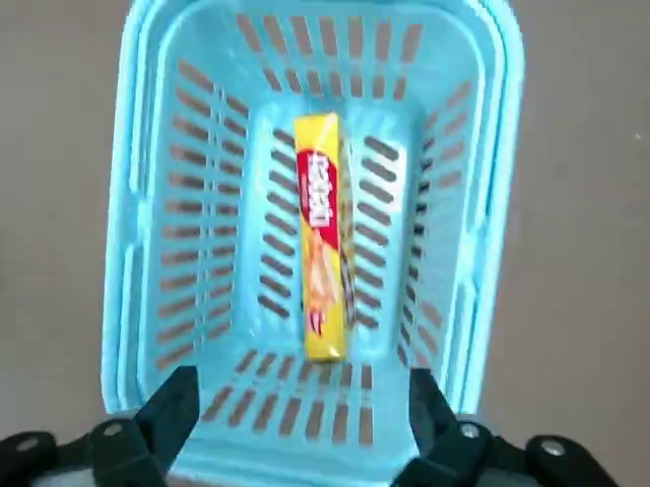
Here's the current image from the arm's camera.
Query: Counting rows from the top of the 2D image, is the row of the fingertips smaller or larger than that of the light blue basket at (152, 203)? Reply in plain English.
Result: The row number is larger for the fingertips.
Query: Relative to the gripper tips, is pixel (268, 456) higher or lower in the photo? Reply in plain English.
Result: Pixel (268, 456) is lower in the photo.
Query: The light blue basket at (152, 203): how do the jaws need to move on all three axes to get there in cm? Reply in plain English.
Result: 10.7cm to the left, 6.7cm up and 10.8cm forward in the gripper frame.
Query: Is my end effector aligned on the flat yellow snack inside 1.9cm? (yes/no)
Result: no
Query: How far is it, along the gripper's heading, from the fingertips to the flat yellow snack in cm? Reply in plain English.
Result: Something like 16.2cm.
